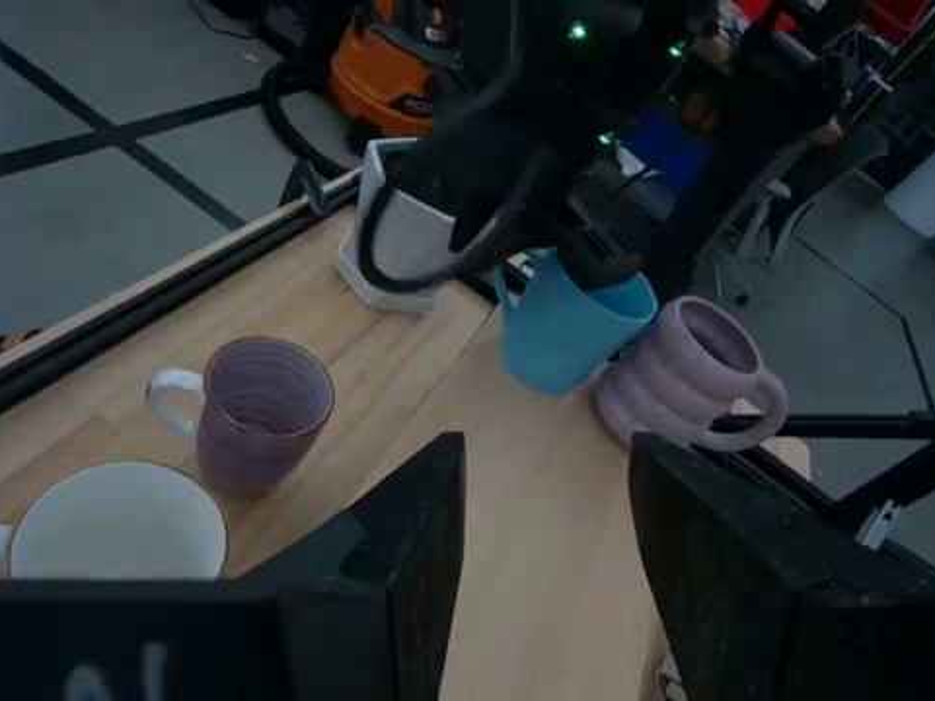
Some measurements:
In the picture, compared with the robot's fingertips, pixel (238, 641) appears lower.
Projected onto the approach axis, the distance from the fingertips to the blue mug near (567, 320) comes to 32 cm.
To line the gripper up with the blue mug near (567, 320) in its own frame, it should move 4 cm right and 7 cm down.
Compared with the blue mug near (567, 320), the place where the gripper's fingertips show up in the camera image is lower.
